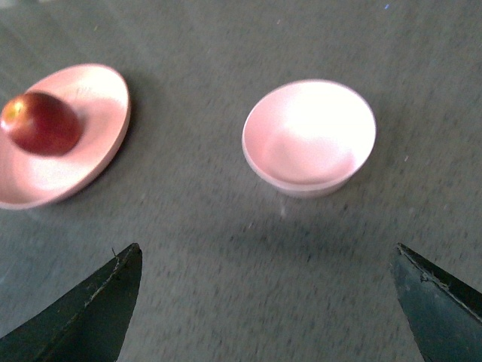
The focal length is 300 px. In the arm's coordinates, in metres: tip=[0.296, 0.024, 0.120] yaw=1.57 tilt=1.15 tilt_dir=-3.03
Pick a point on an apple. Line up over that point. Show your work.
Apple: at (41, 124)
Spot straight below the gripper: (300, 333)
Offset right in the picture ≈ -0.269 m
Offset up in the picture ≈ 0.214 m
Picture right, in the arm's axes = (cos(yaw), sin(yaw)) = (cos(1.57), sin(1.57)) = (0.001, 1.000)
Picture up, in the arm's axes = (-sin(yaw), cos(yaw)) = (-1.000, 0.001)
Move = offset right · picture right + offset up · picture up = -0.269 · (0.001, 1.000) + 0.214 · (-1.000, 0.001) = (-0.214, -0.269) m
New position = tip + move = (0.296, 0.024) + (-0.214, -0.269) = (0.082, -0.245) m
Length of the move = √((-0.214)² + (-0.269)²) = 0.344 m
Already lined up (within 0.02 m)? 0.344 ≥ 0.02, so no
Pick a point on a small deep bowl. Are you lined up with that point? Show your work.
Small deep bowl: at (310, 132)
Spot straight below the gripper: (300, 333)
Offset right in the picture ≈ 0.031 m
Offset up in the picture ≈ 0.189 m
Picture right, in the arm's axes = (cos(yaw), sin(yaw)) = (cos(1.57), sin(1.57)) = (0.001, 1.000)
Picture up, in the arm's axes = (-sin(yaw), cos(yaw)) = (-1.000, 0.001)
Move = offset right · picture right + offset up · picture up = 0.031 · (0.001, 1.000) + 0.189 · (-1.000, 0.001) = (-0.189, 0.031) m
New position = tip + move = (0.296, 0.024) + (-0.189, 0.031) = (0.107, 0.055) m
Length of the move = √((-0.189)² + 0.031²) = 0.192 m
Lined up (within 0.02 m)? 0.192 ≥ 0.02, so no
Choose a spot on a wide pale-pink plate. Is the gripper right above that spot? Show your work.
Wide pale-pink plate: at (34, 180)
Spot straight below the gripper: (300, 333)
Offset right in the picture ≈ -0.311 m
Offset up in the picture ≈ 0.178 m
Picture right, in the arm's axes = (cos(yaw), sin(yaw)) = (cos(1.57), sin(1.57)) = (0.001, 1.000)
Picture up, in the arm's axes = (-sin(yaw), cos(yaw)) = (-1.000, 0.001)
Move = offset right · picture right + offset up · picture up = -0.311 · (0.001, 1.000) + 0.178 · (-1.000, 0.001) = (-0.178, -0.311) m
New position = tip + move = (0.296, 0.024) + (-0.178, -0.311) = (0.118, -0.287) m
Length of the move = √((-0.178)² + (-0.311)²) = 0.358 m
Lined up (within 0.02 m)? 0.358 ≥ 0.02, so no
